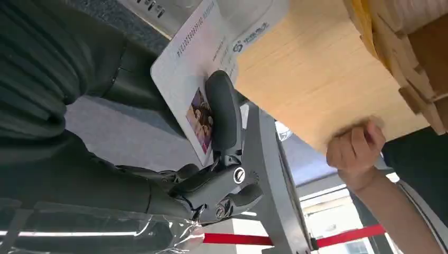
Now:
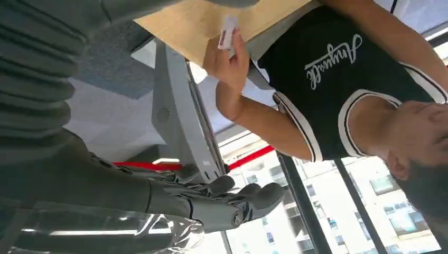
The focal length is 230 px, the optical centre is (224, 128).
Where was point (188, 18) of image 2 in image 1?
[342, 123]
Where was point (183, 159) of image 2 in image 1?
[273, 234]
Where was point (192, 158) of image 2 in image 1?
[283, 234]
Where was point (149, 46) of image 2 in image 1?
[242, 108]
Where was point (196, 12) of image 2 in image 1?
[353, 118]
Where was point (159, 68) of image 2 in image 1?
[250, 130]
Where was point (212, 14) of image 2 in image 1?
[369, 118]
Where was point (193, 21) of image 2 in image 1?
[346, 125]
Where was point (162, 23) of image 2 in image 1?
[314, 129]
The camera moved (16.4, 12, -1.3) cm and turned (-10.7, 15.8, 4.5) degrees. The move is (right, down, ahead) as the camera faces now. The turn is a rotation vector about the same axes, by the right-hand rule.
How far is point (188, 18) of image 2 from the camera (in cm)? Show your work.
In image 1: (342, 123)
Lens distortion: small
With the camera's turn undone = (342, 123) rotated by (10.7, -15.8, -4.5) degrees = (270, 75)
Disparity in x = 270 − 188 = 82 px
Pixels from centre = 270 − 224 = 46 px
Depth = (focal length × move right − pixels from centre × move ahead) ÷ disparity = (230 × 16.4 − 46 × (-1.3)) ÷ 82 = (3772 − (-59.8)) ÷ 82 = 3831.8 ÷ 82 = 46.7 cm
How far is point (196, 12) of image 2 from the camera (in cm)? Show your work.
In image 1: (353, 118)
Lens distortion: small
With the camera's turn undone = (353, 118) rotated by (10.7, -15.8, -4.5) degrees = (279, 70)
Disparity in x = 279 − 196 = 83 px
Pixels from centre = 279 − 224 = 55 px
Depth = (focal length × move right − pixels from centre × move ahead) ÷ disparity = (230 × 16.4 − 55 × (-1.3)) ÷ 83 = (3772 − (-71.5)) ÷ 83 = 3843.5 ÷ 83 = 46.3 cm
